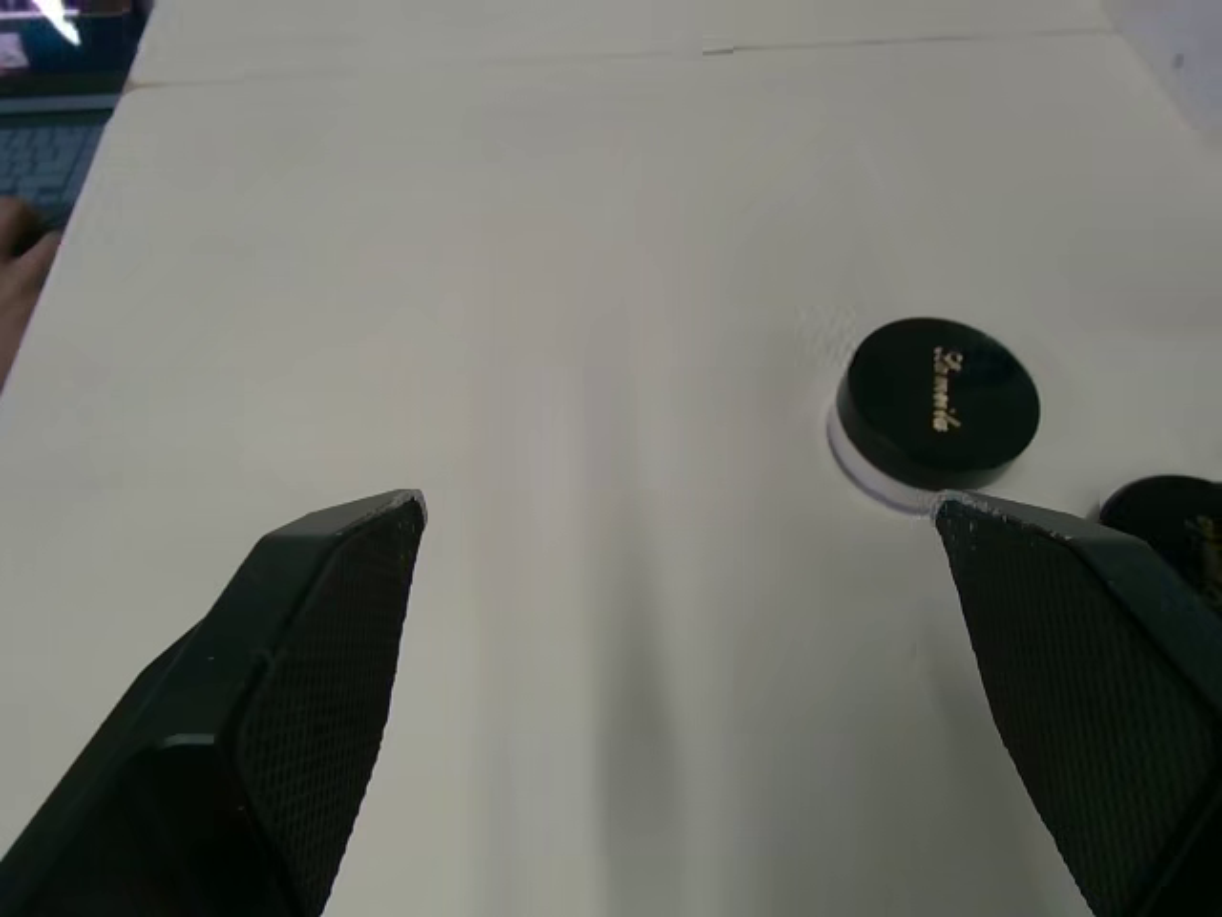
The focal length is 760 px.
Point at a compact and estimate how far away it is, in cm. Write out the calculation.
Pixel: (936, 409)
Endpoints: (857, 482), (998, 342)
Size in pixels = √((998 − 857)² + (482 − 342)²) = 199 px
Real size ≈ 5.7 cm
Depth = focal length × real size / size in pixels = 760 × 5.7 / 199 = 21.8 cm
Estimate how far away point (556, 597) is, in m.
0.207
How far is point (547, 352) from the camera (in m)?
0.253
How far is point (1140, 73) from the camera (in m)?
0.325
